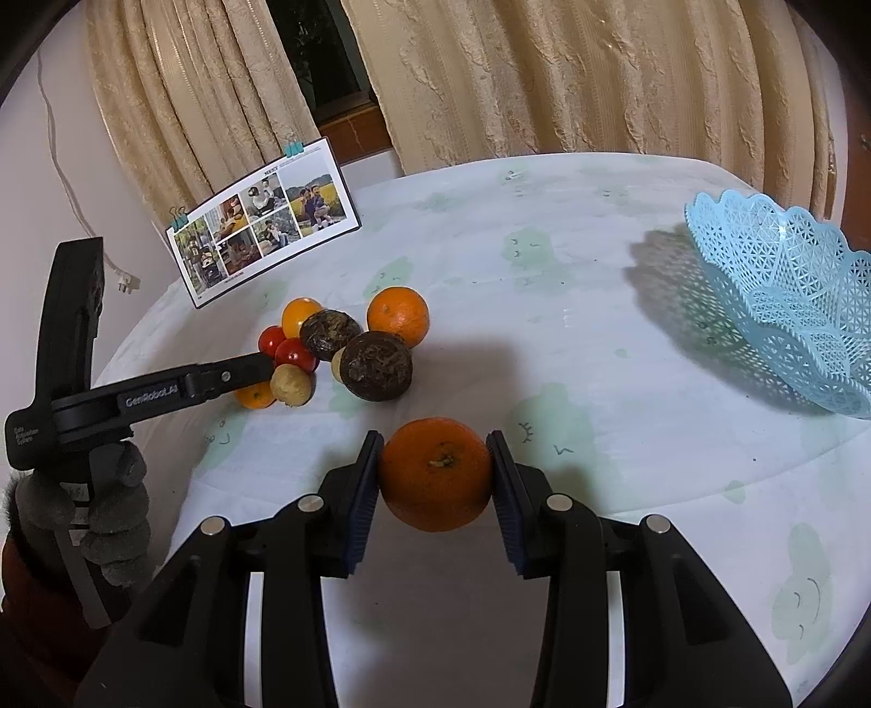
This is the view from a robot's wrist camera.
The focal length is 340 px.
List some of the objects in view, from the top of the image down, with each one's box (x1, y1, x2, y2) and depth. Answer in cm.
1. dark brown mushroom: [300, 309, 361, 362]; 20.7 cm
2. dark brown mushroom: [340, 332, 413, 402]; 17.3 cm
3. red cherry tomato: [275, 338, 319, 374]; 21.4 cm

